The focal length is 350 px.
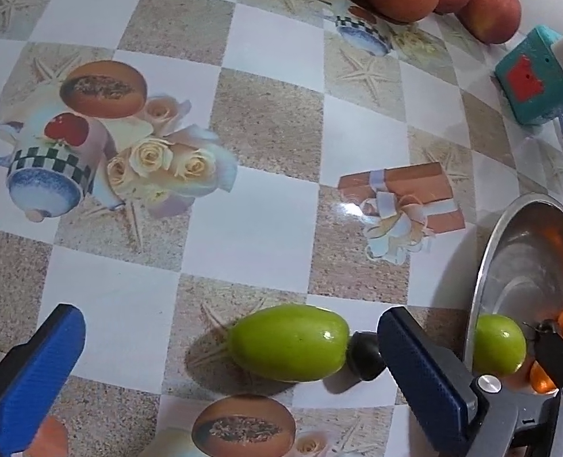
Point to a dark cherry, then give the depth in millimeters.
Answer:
(366, 354), 166 millimeters

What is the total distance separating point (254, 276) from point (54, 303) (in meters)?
0.101

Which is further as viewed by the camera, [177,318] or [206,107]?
[206,107]

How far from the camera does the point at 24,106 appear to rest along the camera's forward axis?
153 mm

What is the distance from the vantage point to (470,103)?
0.874ft

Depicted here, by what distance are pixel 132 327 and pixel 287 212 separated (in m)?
0.099

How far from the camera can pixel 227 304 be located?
16.9cm

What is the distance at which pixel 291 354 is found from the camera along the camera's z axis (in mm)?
143

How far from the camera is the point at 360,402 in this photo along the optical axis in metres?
0.180

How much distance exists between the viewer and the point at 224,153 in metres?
0.185

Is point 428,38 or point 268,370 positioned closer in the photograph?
point 268,370

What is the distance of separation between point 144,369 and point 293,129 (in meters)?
0.152

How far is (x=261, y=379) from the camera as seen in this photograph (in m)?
0.166

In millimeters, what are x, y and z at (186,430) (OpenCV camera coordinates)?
(-43, 100, 148)

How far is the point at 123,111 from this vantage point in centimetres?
17.2

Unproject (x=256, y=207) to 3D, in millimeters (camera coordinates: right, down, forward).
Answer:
(-13, -11, 184)

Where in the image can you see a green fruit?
[288,342]

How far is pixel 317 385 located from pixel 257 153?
5.10 inches

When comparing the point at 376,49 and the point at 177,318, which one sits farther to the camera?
the point at 376,49
